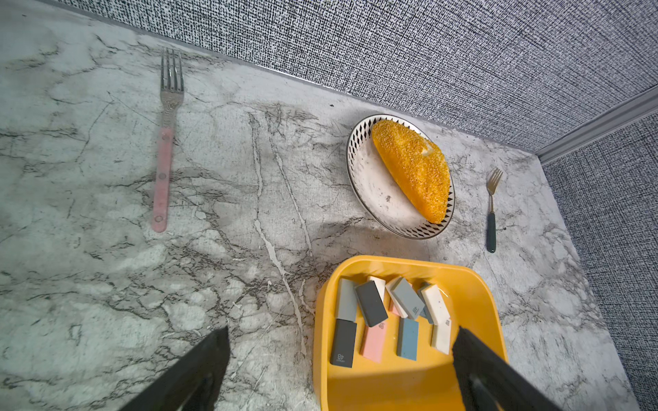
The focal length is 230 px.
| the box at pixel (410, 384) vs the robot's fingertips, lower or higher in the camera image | lower |
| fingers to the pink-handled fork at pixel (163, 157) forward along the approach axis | 19 centimeters |
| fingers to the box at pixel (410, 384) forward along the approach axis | 10 centimeters |
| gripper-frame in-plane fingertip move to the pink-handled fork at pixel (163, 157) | 19 centimeters to the left and 2 centimeters up |
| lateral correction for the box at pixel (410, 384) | right |
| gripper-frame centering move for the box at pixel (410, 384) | 9 centimeters to the right and 22 centimeters down |
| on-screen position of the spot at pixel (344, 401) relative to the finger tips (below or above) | below |
